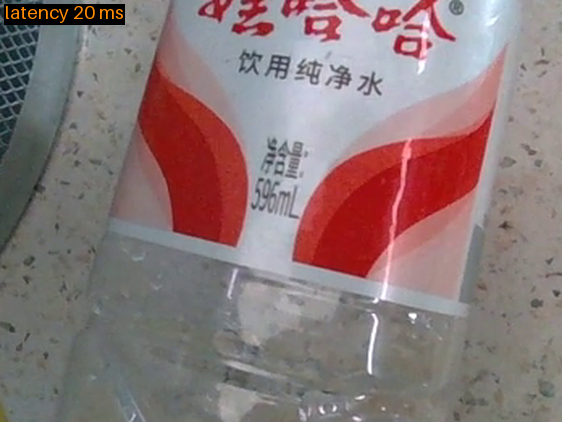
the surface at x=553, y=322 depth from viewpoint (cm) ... 13.3
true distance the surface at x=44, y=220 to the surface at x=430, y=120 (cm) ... 11.6
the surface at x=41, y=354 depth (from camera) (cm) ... 16.2
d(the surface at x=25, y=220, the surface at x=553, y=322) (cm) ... 13.3
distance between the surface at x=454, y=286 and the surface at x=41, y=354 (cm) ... 11.5
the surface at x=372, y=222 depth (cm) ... 8.6
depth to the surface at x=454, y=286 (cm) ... 9.1
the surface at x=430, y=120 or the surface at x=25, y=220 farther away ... surface at x=25, y=220
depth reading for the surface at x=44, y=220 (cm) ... 16.7
